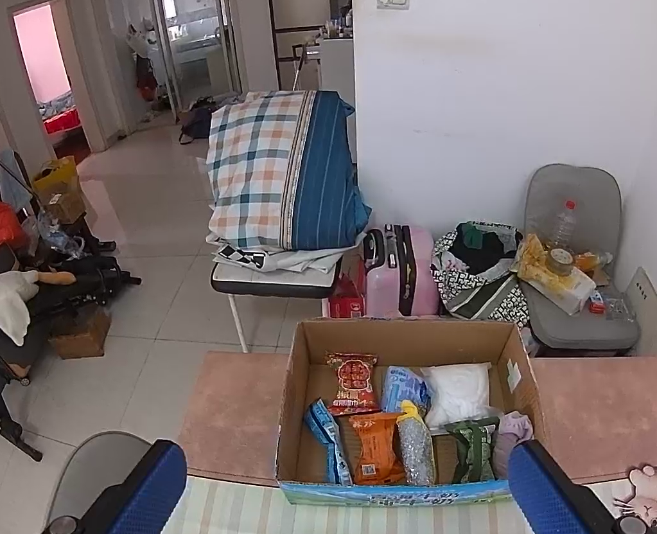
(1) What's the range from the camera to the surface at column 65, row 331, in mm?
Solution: 1610 millimeters.
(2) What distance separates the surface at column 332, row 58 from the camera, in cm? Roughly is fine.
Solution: 222 centimeters.
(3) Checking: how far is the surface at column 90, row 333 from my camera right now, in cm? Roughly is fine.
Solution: 160 centimeters.
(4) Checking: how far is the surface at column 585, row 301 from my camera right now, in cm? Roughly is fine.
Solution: 104 centimeters.
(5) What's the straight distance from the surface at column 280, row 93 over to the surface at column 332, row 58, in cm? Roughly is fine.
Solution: 110 centimeters.
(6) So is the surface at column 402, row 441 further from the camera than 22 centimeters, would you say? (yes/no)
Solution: Yes.
